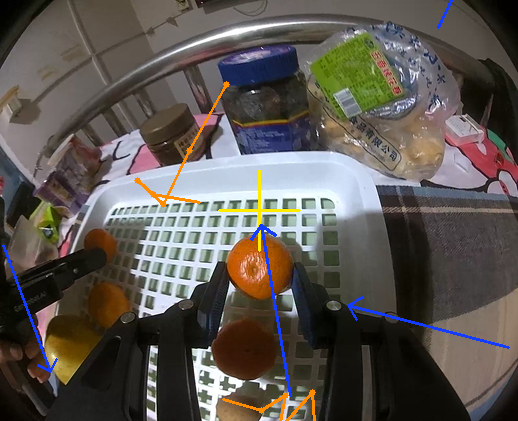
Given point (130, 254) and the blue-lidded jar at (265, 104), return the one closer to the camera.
the blue-lidded jar at (265, 104)
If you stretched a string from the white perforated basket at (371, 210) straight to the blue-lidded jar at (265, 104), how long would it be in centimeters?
10.5 cm
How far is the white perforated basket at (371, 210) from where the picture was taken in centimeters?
11.8 cm
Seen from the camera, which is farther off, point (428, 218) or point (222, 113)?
point (222, 113)
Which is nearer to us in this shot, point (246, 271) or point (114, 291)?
point (246, 271)
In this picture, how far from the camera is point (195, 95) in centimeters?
33.7 cm
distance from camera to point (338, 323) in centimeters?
6.1 cm
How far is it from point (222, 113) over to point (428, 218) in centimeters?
32.7 cm
